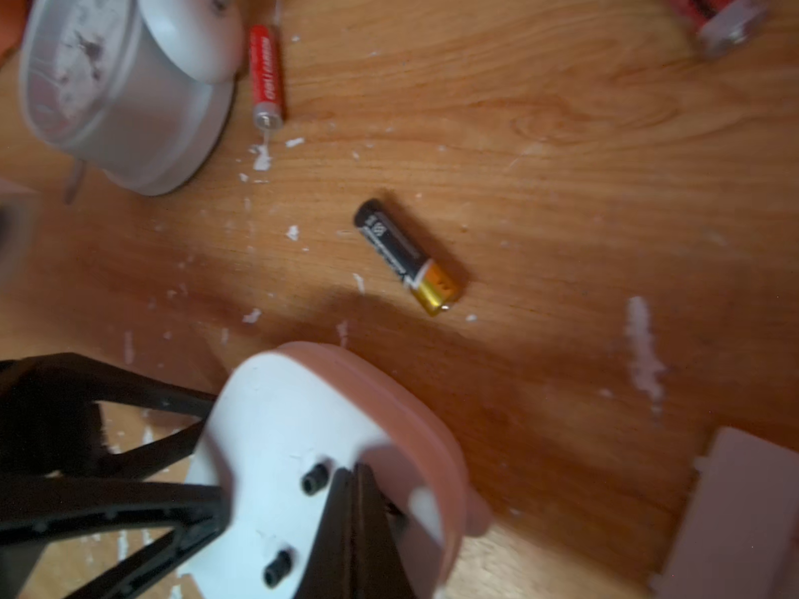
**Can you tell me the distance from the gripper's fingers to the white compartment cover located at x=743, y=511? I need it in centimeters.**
10.2

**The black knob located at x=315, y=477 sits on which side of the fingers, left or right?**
left

